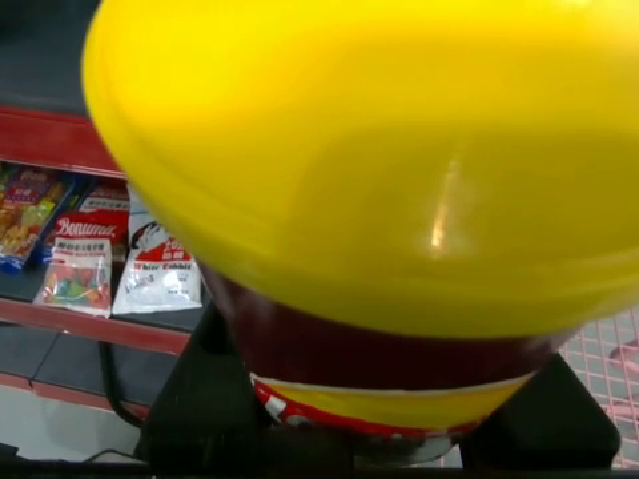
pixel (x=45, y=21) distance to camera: 14.1 inches
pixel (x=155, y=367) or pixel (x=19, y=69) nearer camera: pixel (x=19, y=69)
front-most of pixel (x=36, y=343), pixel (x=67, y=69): pixel (x=67, y=69)
